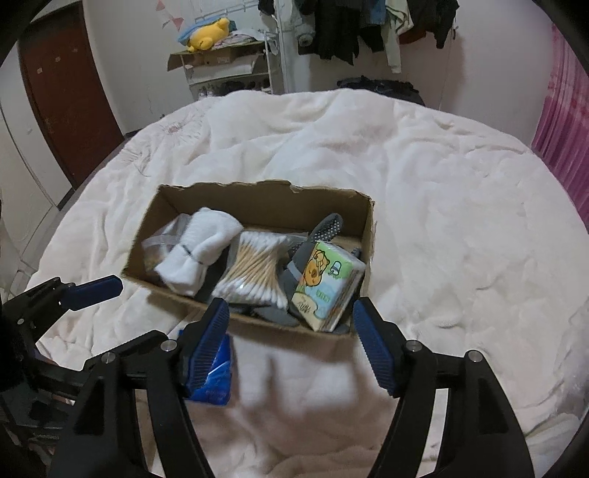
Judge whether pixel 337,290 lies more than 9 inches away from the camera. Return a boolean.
False

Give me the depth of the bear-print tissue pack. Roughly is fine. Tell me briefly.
It's roughly 6 inches from the lens.

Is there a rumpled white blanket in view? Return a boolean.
True

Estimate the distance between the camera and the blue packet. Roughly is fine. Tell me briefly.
Estimated at 7 inches.

